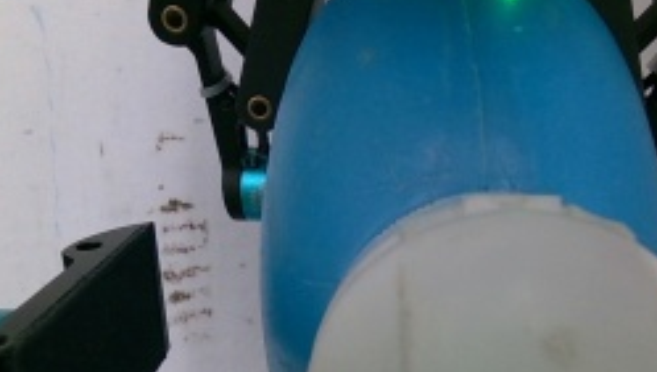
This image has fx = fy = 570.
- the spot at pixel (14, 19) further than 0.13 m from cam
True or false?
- true
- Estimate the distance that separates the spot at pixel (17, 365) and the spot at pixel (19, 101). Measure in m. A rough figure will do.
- 0.28 m
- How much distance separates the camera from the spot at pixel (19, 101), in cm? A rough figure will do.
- 30 cm
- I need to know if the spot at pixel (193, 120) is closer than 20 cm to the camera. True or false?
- false
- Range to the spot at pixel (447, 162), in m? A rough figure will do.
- 0.08 m
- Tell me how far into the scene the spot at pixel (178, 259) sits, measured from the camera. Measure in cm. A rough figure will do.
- 29 cm
